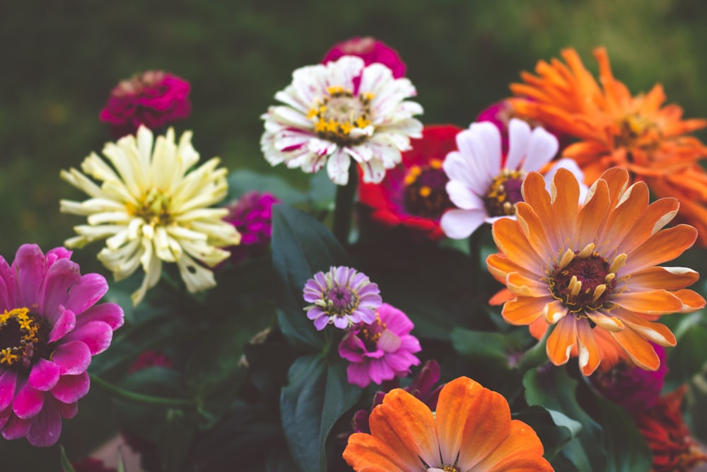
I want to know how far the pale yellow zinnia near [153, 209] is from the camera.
Close to 15.6 inches.

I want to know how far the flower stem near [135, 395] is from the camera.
Close to 14.7 inches.

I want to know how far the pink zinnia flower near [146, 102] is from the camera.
Close to 16.5 inches.

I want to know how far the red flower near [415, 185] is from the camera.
Close to 17.7 inches.

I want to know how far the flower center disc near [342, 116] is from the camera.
Close to 15.6 inches.

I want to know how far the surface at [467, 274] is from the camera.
Close to 17.0 inches.

